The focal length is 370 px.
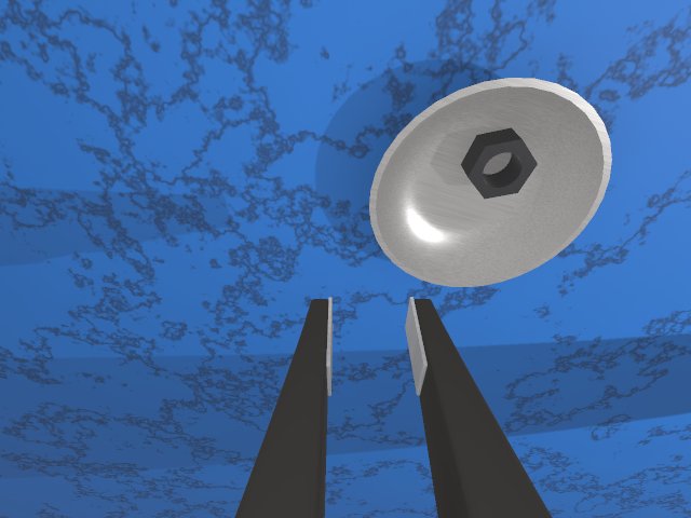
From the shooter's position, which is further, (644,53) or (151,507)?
(151,507)

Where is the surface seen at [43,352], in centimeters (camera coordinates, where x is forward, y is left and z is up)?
(27.5, 22.6, -7.0)

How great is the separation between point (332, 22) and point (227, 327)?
19.5 centimetres

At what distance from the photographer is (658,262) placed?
8.50 inches

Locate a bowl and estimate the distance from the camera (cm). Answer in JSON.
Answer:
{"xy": [452, 213], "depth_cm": 19.1}

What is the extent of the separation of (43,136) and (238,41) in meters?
0.106

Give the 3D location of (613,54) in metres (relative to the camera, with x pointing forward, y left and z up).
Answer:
(0.148, -0.108, 0.083)

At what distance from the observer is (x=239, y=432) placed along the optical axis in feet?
1.149

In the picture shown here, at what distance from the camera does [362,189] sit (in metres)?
0.188

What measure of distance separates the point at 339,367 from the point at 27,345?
0.757ft

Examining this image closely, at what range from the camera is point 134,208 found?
0.643ft

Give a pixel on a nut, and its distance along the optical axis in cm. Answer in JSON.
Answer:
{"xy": [505, 176], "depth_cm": 17.0}

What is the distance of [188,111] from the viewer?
164mm

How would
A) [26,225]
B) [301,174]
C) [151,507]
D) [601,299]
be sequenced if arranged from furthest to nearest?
[151,507] > [601,299] > [26,225] > [301,174]

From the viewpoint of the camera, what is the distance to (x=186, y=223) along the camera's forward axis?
0.202 metres

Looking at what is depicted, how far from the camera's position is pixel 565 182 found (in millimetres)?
172

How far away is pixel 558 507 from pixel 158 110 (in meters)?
0.604

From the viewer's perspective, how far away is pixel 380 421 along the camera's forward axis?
0.335 meters

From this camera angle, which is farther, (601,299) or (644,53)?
(601,299)
